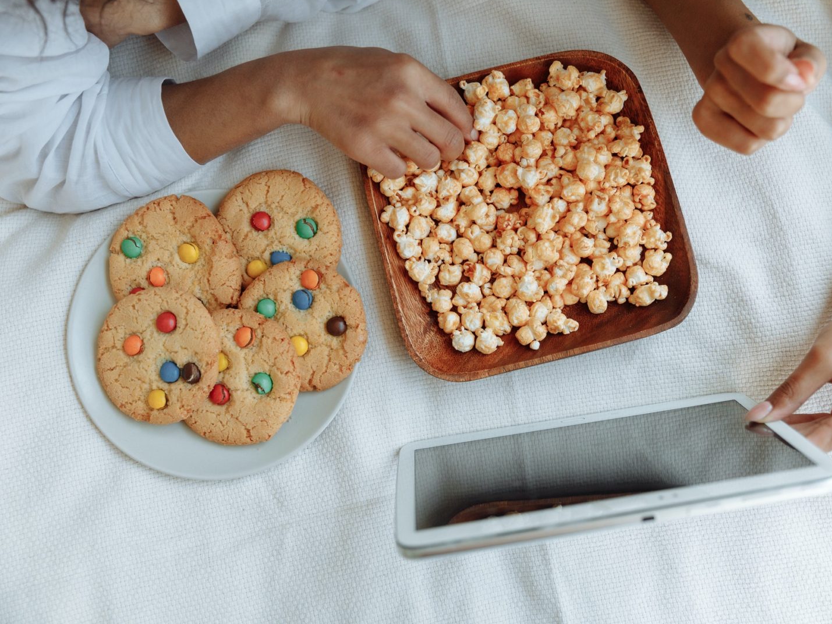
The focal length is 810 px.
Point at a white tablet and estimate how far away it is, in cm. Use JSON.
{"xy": [599, 472], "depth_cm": 46.4}
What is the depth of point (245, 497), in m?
0.553
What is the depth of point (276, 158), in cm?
58.1
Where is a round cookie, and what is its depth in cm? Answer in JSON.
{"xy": [158, 354], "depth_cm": 51.9}
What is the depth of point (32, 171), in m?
0.527
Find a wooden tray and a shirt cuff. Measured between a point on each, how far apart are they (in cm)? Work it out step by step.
Wooden tray: pixel (590, 324), depth: about 55.5 cm
Shirt cuff: pixel (141, 138), depth: about 53.7 cm
Offset in the image plane: about 32.7 cm
Depth offset = 55.5 - 53.7 = 1.8 cm
Total distance = sqrt(offset in the image plane^2 + depth offset^2) = sqrt(32.7^2 + 1.8^2) = 32.7 cm
